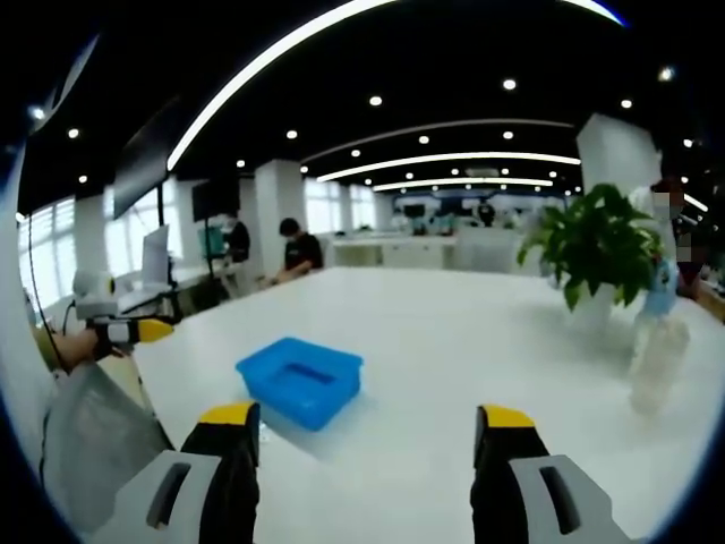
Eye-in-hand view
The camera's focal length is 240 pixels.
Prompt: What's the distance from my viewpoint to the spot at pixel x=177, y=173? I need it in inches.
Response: 107.9 in.

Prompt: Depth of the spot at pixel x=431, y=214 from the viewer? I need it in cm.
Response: 518.9 cm.

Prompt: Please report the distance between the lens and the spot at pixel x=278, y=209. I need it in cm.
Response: 370.6 cm.

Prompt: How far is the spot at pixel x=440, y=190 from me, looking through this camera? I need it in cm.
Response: 494.0 cm.

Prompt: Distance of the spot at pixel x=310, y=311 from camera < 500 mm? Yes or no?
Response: No.

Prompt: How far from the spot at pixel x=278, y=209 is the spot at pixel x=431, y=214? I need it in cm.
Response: 334.9 cm.

